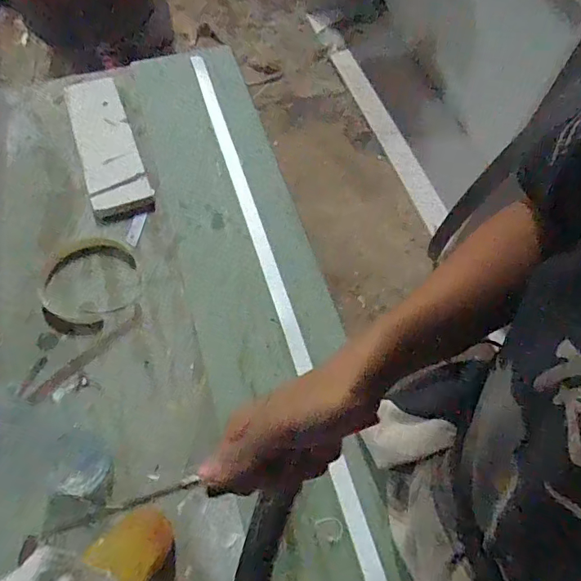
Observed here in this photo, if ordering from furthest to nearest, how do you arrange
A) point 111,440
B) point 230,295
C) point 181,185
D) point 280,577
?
point 181,185 > point 230,295 > point 111,440 > point 280,577

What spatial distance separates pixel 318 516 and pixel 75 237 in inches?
18.78

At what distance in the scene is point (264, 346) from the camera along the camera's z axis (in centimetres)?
57.5

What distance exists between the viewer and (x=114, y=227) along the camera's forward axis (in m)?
0.652

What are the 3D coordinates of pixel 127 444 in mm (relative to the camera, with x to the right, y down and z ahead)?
(-184, 173, 534)

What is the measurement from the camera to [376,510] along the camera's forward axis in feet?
1.617

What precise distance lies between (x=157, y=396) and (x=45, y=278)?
22.4cm

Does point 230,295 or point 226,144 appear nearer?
point 230,295

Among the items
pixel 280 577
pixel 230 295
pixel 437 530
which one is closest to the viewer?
pixel 437 530

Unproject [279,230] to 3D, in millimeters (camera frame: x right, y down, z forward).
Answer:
(-16, -85, 638)

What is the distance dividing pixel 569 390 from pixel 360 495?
32.5cm

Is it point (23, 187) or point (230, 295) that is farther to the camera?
point (23, 187)

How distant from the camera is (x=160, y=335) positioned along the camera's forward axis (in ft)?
1.907

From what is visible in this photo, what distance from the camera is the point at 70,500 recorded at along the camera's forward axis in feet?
1.648

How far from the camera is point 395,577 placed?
469 mm

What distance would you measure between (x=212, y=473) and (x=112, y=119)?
643 millimetres

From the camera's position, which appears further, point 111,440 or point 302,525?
point 111,440

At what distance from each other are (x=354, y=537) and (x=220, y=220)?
16.89 inches

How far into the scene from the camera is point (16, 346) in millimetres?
585

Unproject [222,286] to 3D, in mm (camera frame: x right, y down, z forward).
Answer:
(-89, -7, 607)

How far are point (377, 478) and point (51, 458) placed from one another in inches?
14.19

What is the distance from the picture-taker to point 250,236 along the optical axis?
25.21 inches

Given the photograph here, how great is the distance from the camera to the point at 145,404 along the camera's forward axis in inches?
21.83
